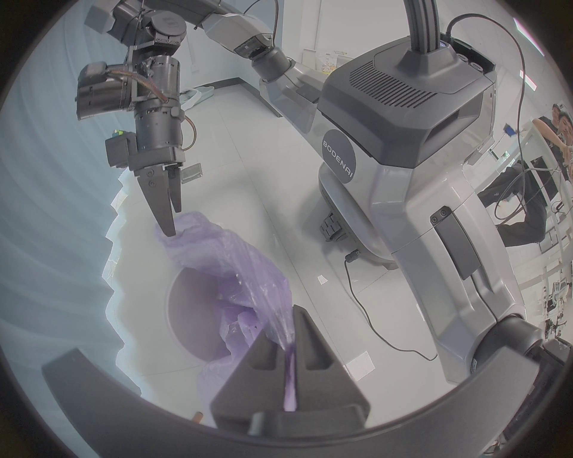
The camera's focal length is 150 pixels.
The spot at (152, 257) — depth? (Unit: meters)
0.519 meters.
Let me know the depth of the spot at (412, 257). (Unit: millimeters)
156 millimeters.
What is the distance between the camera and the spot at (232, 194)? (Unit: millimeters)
652 millimeters.
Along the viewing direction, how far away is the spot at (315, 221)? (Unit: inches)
23.8 inches.
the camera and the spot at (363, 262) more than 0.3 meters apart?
Yes.
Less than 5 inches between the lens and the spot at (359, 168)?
No.
